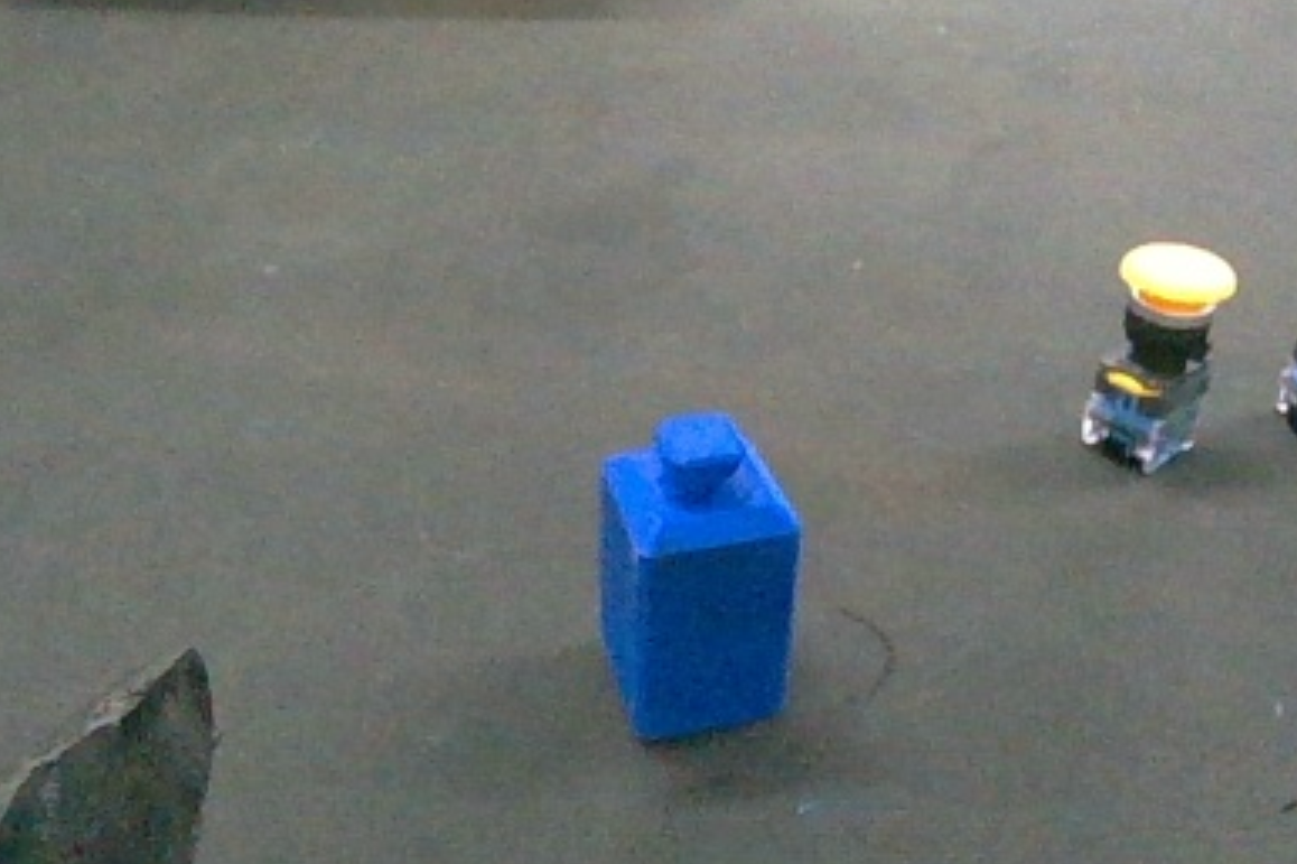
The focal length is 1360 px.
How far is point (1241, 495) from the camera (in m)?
0.49
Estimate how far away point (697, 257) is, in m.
0.67
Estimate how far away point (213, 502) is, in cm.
48.8
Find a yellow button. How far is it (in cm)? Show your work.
Location: (1170, 277)
Endpoints: (1123, 279), (1234, 279)
Size in pixels = 1234 - 1123 = 111 px
Real size ≈ 3.9 cm
Depth = focal length * real size / size in pixels = 1360 * 3.9 / 111 = 47.8 cm
